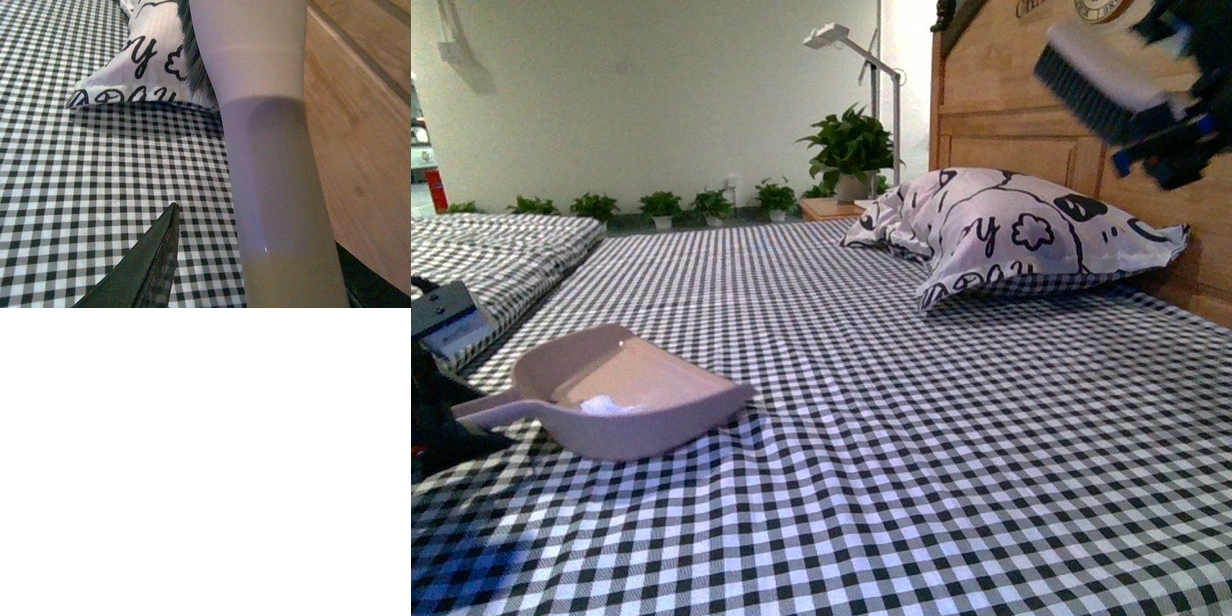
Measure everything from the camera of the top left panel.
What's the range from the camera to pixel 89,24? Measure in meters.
Approx. 0.637 m.
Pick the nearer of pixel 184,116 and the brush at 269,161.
The brush at 269,161.
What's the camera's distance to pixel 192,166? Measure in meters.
Approx. 0.459 m.
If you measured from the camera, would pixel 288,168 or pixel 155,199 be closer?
Pixel 288,168.
